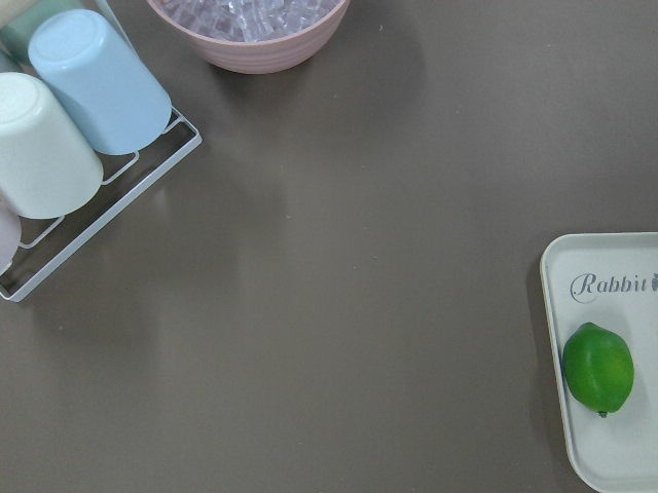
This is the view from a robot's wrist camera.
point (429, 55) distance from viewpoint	50cm.
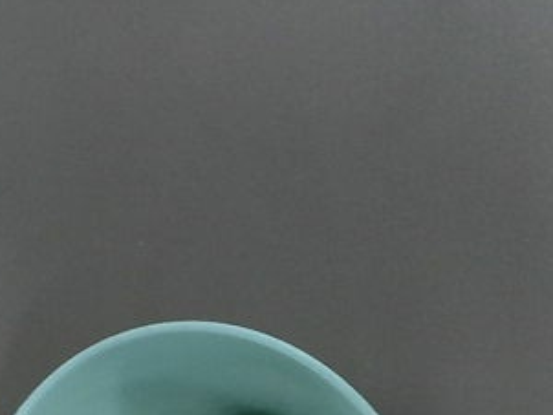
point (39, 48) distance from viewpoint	32cm.
